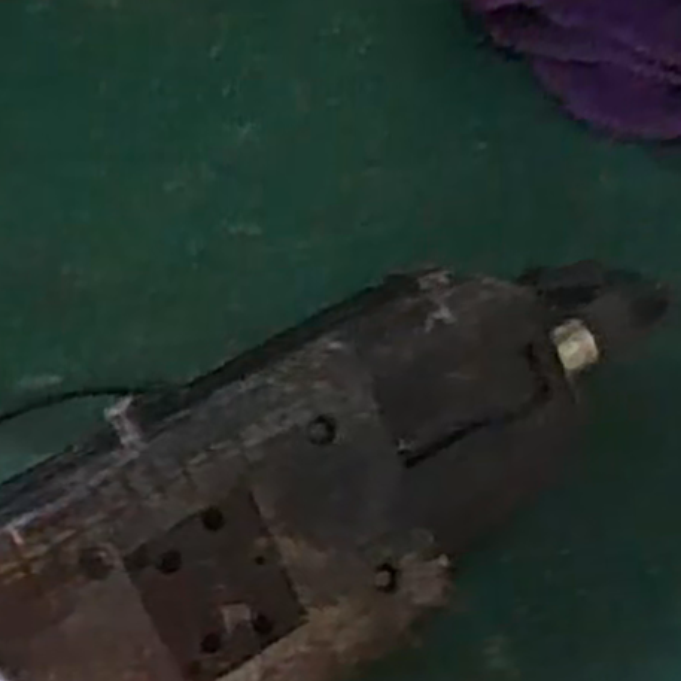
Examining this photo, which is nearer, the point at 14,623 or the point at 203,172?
the point at 14,623

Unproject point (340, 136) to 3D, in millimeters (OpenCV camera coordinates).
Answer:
(0, -78, 447)

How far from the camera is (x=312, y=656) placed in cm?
28.4

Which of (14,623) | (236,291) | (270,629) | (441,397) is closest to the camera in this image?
(14,623)

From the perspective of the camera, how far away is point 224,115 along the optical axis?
0.453m

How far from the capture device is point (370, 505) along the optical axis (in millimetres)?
292

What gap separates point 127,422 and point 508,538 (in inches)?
4.84

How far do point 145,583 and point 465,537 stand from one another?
0.098 metres

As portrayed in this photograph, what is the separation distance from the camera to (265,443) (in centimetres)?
27.7

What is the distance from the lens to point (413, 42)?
0.478 meters

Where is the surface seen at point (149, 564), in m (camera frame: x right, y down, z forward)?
(-0.046, 0.054, 0.265)

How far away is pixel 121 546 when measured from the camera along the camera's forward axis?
26.1cm

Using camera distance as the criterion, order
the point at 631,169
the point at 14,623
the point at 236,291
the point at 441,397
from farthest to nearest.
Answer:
the point at 631,169
the point at 236,291
the point at 441,397
the point at 14,623

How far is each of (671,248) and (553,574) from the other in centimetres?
15.7

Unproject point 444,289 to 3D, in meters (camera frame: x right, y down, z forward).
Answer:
(0.029, -0.014, 0.320)

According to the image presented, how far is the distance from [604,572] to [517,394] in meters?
0.063

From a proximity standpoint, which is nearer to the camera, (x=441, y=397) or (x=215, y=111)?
(x=441, y=397)

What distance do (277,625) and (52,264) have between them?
0.182 m

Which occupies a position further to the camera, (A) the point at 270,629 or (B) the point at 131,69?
(B) the point at 131,69

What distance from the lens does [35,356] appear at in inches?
14.99

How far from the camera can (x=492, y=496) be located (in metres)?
0.326

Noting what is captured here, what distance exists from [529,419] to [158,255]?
0.509 feet

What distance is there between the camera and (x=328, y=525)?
286 mm
